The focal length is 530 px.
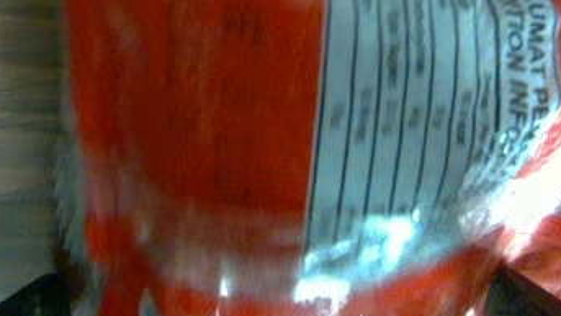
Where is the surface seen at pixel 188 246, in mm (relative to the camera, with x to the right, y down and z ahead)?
(-12, 12, 72)

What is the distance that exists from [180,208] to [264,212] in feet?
0.036

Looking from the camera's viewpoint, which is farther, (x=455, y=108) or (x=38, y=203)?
(x=38, y=203)

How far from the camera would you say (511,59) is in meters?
0.068

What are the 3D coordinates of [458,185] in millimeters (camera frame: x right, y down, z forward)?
(24, 4, 71)

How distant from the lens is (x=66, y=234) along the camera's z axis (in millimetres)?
91

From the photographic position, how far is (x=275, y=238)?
0.070 metres

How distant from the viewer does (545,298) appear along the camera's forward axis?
81 millimetres

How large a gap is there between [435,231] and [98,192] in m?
0.048

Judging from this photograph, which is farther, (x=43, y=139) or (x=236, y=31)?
(x=43, y=139)

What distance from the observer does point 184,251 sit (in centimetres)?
7.2

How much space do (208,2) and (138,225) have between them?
3.2cm

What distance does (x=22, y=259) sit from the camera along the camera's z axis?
97 millimetres

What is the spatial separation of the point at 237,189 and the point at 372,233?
0.019m

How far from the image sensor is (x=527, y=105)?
0.069m

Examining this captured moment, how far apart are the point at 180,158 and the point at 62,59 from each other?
0.091 feet

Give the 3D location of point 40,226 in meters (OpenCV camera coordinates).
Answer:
(-0.042, 0.012, 0.094)

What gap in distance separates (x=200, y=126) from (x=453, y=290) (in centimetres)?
4.6

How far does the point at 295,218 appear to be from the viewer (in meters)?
0.069

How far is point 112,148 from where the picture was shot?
7.2 centimetres
